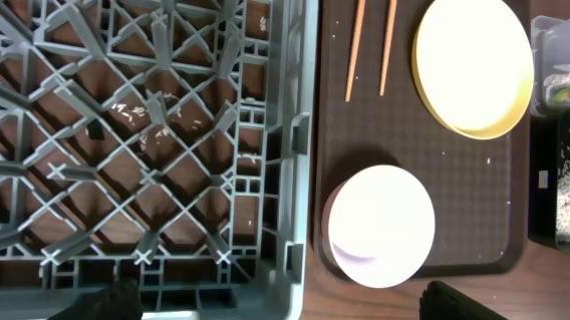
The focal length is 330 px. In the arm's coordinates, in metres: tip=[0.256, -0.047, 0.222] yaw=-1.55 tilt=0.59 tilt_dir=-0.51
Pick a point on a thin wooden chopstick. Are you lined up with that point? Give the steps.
Thin wooden chopstick: at (358, 28)
Where the gripper would land: (206, 227)
Error right in the image ≈ 0.161 m
Error up in the image ≈ 0.216 m
Image right, in the arm's axes = (cos(yaw), sin(yaw)) = (cos(-1.55), sin(-1.55)) = (0.021, -1.000)
Image up, in the arm's axes = (-sin(yaw), cos(yaw)) = (1.000, 0.021)
Move = error right · image right + error up · image up = 0.161 · (0.021, -1.000) + 0.216 · (1.000, 0.021) = (0.219, -0.156) m
Goal = tip + move = (0.256, -0.047) + (0.219, -0.156) = (0.475, -0.203) m
Length of the move = √(0.219² + (-0.156)²) = 0.269 m
Lined up (within 0.02 m)? 0.269 ≥ 0.02, so no
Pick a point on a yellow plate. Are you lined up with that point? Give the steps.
Yellow plate: at (473, 68)
Where the gripper would land: (206, 227)
Error right in the image ≈ 0.328 m
Error up in the image ≈ 0.193 m
Image right, in the arm's axes = (cos(yaw), sin(yaw)) = (cos(-1.55), sin(-1.55)) = (0.021, -1.000)
Image up, in the arm's axes = (-sin(yaw), cos(yaw)) = (1.000, 0.021)
Move = error right · image right + error up · image up = 0.328 · (0.021, -1.000) + 0.193 · (1.000, 0.021) = (0.200, -0.324) m
Goal = tip + move = (0.256, -0.047) + (0.200, -0.324) = (0.456, -0.371) m
Length of the move = √(0.200² + (-0.324)²) = 0.381 m
Lined up (within 0.02 m)? 0.381 ≥ 0.02, so no
